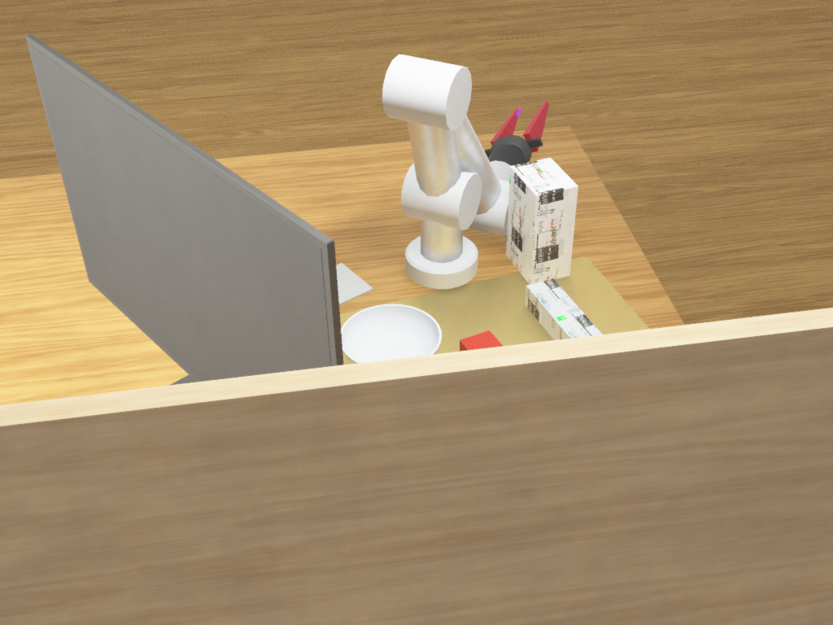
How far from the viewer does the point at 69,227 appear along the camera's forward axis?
5.618 ft

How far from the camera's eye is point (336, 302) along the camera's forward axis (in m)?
0.93

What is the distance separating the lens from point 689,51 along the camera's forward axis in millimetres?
4076

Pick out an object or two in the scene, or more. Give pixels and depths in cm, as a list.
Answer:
- monitor [187, 238]: 111.5 cm
- box [541, 220]: 150.2 cm

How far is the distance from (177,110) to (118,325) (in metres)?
2.40

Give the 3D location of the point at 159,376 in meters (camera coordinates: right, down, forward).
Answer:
(-0.349, 0.086, 1.423)

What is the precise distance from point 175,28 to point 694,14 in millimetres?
2144

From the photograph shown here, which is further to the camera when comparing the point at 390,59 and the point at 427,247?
the point at 390,59

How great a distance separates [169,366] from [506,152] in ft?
2.06

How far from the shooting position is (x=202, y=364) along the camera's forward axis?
48.97 inches

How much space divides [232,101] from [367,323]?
253.3cm

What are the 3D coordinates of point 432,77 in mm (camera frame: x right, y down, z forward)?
(20, -298, 1336)

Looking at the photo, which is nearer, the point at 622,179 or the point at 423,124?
the point at 423,124

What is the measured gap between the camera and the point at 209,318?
1.16 m

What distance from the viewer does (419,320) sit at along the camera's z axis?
1465 mm

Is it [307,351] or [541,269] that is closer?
[307,351]

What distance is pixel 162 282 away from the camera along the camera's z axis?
4.039ft

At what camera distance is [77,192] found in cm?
132.8
